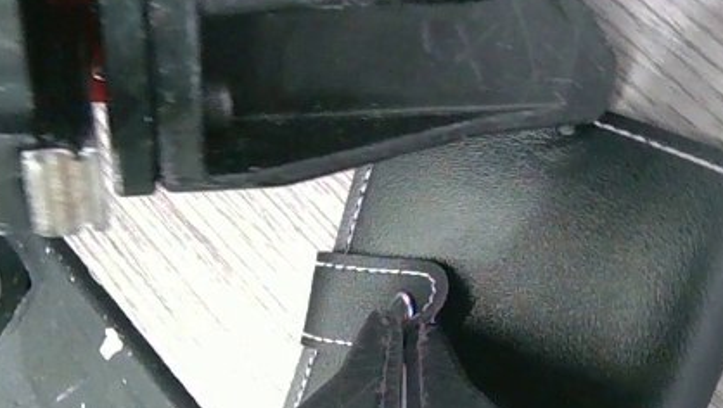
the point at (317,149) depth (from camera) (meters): 0.11
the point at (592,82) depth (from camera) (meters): 0.13
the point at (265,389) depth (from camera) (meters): 0.19
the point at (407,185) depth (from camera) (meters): 0.16
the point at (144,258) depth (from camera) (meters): 0.21
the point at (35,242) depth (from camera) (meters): 0.23
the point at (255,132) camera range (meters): 0.10
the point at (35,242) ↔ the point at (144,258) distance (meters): 0.04
